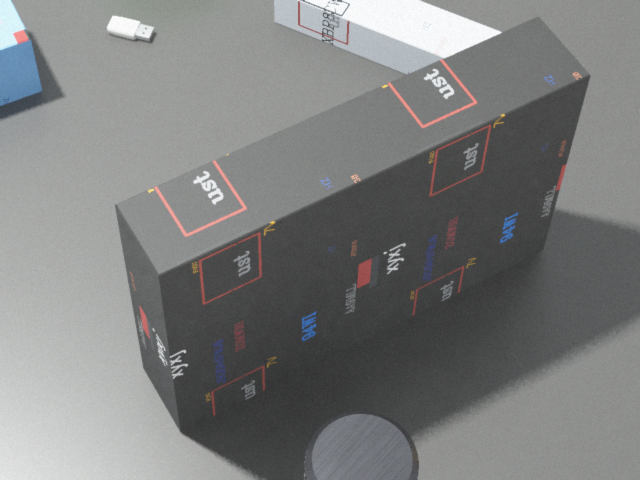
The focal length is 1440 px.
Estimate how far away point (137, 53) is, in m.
1.155
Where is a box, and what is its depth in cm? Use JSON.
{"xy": [349, 220], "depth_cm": 87.2}
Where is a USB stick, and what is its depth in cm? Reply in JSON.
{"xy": [129, 29], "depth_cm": 115.7}
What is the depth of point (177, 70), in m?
1.146
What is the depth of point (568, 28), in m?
1.178
